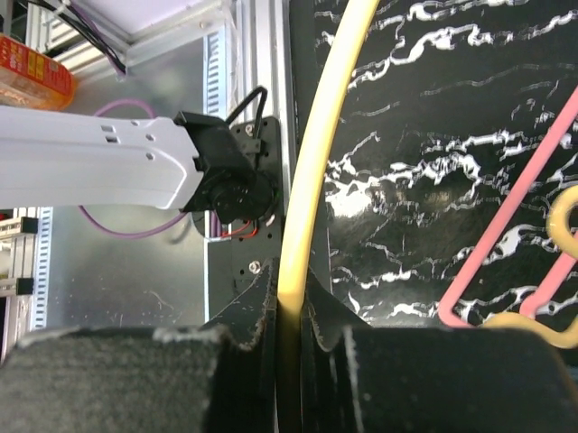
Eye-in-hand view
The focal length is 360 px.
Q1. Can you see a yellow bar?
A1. yes

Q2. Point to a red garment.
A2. not found

